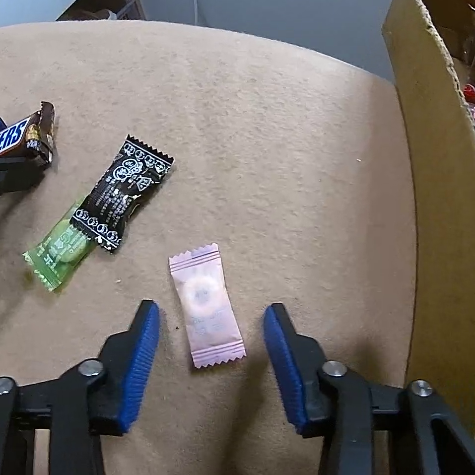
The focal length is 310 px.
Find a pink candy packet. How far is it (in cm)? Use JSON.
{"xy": [207, 311], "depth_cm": 12.1}
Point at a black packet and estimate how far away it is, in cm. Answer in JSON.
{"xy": [121, 191], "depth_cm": 13.2}
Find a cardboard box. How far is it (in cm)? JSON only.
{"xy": [450, 197], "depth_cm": 8.7}
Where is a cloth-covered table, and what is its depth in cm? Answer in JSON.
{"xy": [256, 117], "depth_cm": 14.4}
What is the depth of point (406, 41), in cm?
10.7
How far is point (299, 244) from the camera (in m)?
0.127
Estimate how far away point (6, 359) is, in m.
0.127
